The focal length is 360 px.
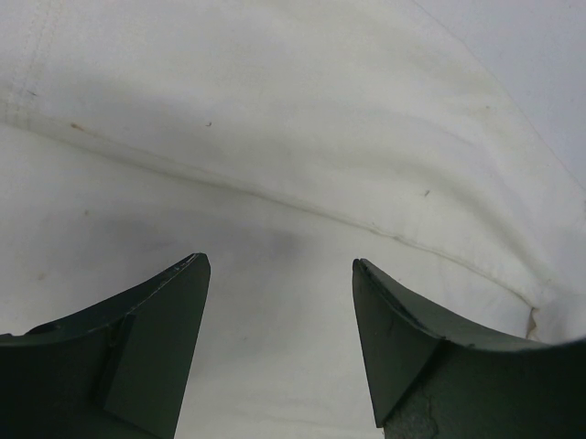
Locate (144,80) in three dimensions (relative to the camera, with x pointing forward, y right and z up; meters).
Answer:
(0.146, -0.060, 0.059)

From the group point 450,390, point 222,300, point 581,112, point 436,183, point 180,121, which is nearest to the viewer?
point 450,390

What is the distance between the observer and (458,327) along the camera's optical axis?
0.256 ft

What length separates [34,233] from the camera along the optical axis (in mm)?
140

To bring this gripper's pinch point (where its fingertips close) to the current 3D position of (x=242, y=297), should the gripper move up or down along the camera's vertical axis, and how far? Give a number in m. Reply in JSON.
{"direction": "down", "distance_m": 0.021}

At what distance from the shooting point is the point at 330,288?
0.696ft

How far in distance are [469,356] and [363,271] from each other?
74 millimetres

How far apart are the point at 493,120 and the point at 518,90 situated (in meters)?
0.032

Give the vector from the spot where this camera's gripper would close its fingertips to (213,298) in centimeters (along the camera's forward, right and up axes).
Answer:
(3.1, -3.4, -2.0)

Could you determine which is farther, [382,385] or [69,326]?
[382,385]

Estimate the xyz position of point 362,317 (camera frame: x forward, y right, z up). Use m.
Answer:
(0.129, 0.025, -0.034)

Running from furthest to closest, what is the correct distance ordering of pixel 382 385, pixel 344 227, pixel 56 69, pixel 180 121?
pixel 344 227, pixel 180 121, pixel 56 69, pixel 382 385

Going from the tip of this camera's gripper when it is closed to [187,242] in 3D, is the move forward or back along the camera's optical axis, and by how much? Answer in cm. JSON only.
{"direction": "forward", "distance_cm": 1.9}

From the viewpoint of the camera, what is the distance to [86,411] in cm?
6.7

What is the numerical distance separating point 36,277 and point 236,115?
4.26 inches

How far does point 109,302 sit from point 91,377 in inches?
1.23

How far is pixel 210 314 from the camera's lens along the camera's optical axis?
181mm

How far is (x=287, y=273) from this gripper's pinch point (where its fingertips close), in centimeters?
4.9

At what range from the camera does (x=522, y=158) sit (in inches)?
10.69

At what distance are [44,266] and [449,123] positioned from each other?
23.3 centimetres

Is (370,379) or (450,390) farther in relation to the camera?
(370,379)

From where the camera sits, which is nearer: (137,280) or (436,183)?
(137,280)

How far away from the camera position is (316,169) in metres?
0.192

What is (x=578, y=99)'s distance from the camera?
0.944 feet

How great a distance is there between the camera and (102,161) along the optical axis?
146 mm

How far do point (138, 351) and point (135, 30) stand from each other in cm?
12.4

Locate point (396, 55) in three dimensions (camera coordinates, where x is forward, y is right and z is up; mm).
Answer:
(200, 59, 94)
